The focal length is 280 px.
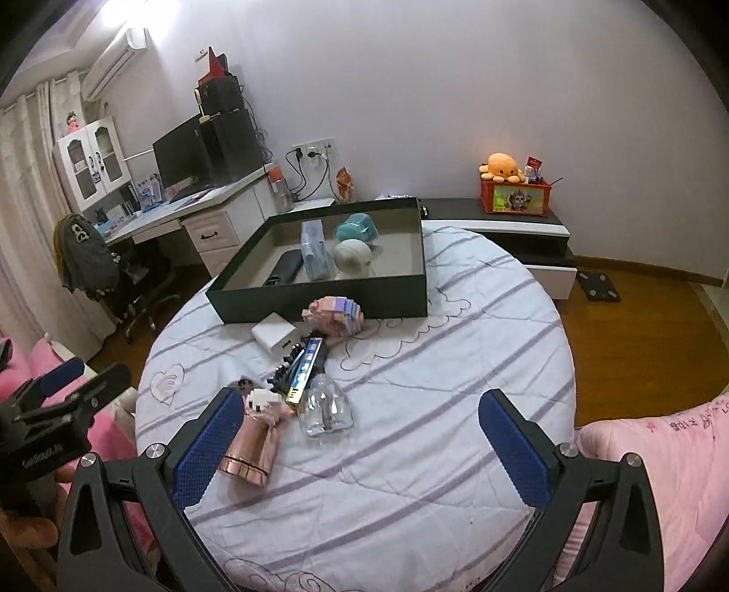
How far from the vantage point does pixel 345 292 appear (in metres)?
0.298

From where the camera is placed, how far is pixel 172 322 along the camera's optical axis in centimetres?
40.1

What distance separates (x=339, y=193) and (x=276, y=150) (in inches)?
18.40

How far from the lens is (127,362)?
1445 mm

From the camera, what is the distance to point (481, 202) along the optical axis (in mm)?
1253

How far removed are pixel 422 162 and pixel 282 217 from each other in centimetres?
107.0

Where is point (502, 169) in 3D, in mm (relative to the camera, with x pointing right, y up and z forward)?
(624, 622, 993)

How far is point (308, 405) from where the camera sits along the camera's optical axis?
0.790 feet

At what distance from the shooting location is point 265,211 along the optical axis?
1368mm

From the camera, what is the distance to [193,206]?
42.38 inches

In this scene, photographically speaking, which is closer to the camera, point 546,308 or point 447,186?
point 546,308

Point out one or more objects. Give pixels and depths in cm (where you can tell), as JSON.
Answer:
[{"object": "flat black case", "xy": [287, 267], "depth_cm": 41.9}, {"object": "round desk", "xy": [456, 364], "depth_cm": 24.9}, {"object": "shiny rose-gold cylinder", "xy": [251, 449], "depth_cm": 18.8}, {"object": "white block", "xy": [276, 336], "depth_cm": 29.9}, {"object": "clear plastic pack", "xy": [315, 248]}, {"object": "clear glass bottle", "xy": [327, 405]}]

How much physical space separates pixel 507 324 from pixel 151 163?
246.3cm

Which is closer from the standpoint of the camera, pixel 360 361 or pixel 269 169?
pixel 360 361

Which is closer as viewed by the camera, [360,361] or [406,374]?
[406,374]

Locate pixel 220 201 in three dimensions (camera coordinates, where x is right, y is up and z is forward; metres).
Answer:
(-0.603, 0.479, 1.049)

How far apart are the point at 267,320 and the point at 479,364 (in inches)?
9.40

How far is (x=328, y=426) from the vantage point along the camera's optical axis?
22.6 cm
